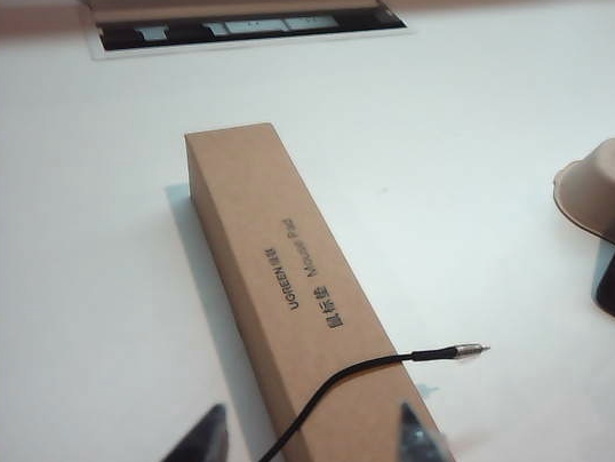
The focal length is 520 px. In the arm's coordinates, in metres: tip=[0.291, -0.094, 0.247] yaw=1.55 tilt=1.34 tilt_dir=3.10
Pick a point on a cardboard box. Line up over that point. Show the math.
Cardboard box: at (309, 324)
Spot straight below the gripper: below the picture
Offset right in the picture ≈ -0.004 m
Offset up in the picture ≈ 0.130 m
Picture right, in the arm's axes = (cos(yaw), sin(yaw)) = (cos(1.55), sin(1.55)) = (0.021, 1.000)
Picture up, in the arm's axes = (-sin(yaw), cos(yaw)) = (-1.000, 0.021)
Move = offset right × picture right + offset up × picture up = -0.004 × (0.021, 1.000) + 0.130 × (-1.000, 0.021) = (-0.130, -0.001) m
New position = tip + move = (0.291, -0.094) + (-0.130, -0.001) = (0.161, -0.095) m
Length of the move = √((-0.130)² + (-0.001)²) = 0.130 m
Lined up before the move (within 0.02 m)? 0.130 ≥ 0.02, so no
